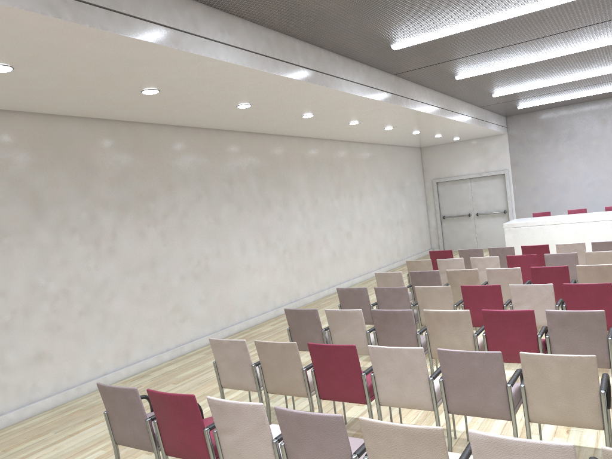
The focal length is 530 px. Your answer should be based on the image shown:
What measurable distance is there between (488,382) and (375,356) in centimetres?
84

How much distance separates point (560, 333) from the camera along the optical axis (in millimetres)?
4509

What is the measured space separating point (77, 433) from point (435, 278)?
4.91m

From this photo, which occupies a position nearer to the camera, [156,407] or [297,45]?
[156,407]

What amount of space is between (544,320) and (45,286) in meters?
5.74

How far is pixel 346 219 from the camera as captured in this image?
12850 mm

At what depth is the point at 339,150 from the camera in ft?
42.0

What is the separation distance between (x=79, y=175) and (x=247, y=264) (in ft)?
11.7

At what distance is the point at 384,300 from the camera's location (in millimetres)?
6693

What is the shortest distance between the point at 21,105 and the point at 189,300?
370 cm

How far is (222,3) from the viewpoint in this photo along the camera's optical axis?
5.01 m

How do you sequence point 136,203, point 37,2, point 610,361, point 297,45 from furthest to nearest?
point 136,203 > point 297,45 > point 610,361 > point 37,2

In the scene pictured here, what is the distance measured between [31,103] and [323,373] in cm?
439

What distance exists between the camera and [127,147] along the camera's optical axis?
7.51 metres

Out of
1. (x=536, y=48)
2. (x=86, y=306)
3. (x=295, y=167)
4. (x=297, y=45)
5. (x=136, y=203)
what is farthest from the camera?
(x=295, y=167)

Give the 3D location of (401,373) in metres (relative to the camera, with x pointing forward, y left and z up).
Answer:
(3.98, -0.72, -1.08)

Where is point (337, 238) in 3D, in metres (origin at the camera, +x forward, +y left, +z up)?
(12.39, -0.73, -0.19)

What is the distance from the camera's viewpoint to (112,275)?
23.4 feet

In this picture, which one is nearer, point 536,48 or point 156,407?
point 156,407

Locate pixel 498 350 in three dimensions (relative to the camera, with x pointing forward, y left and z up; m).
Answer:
(4.83, -1.75, -1.10)

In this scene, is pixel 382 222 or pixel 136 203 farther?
pixel 382 222

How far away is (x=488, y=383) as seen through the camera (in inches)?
143

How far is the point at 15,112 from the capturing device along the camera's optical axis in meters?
6.20
